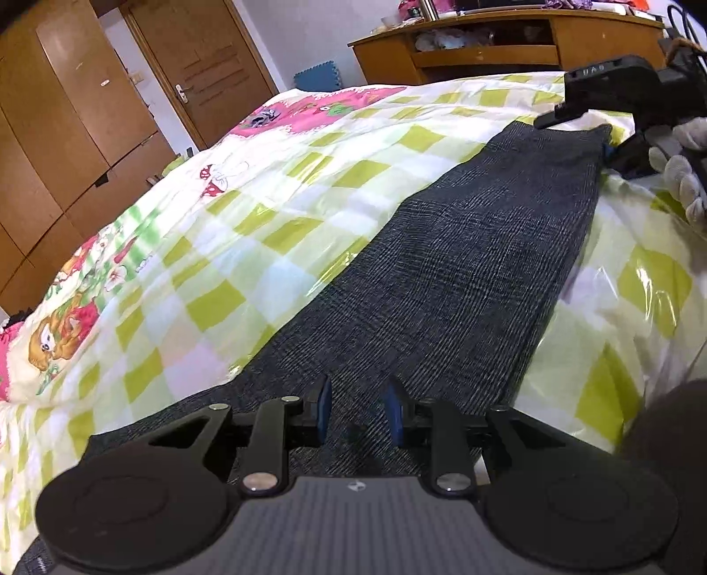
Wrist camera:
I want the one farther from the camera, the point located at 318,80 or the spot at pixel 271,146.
The point located at 318,80.
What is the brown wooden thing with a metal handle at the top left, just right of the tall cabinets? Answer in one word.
Door
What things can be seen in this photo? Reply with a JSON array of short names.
["dark trousers", "checked plastic-covered bedding", "wooden door", "wooden cabinets", "wooden desk", "black grippers", "gloved hand"]
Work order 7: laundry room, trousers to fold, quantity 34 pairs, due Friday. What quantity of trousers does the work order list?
34 pairs
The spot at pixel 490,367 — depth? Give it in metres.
0.152 metres.
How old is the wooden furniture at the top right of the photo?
The photo can't show how old that furniture is.
